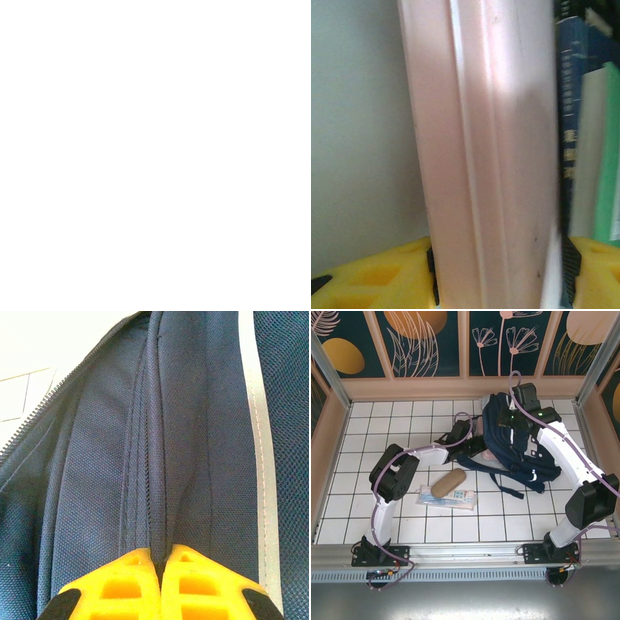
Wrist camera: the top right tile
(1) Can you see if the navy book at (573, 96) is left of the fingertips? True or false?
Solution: false
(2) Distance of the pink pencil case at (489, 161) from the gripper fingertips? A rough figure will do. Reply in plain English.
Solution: From the end effector fingertips to the pink pencil case at (489, 161) it is 4 cm.
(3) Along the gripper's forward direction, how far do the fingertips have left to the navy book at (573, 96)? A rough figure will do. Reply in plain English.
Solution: The forward distance from the fingertips along the gripper's axis to the navy book at (573, 96) is 5 cm.
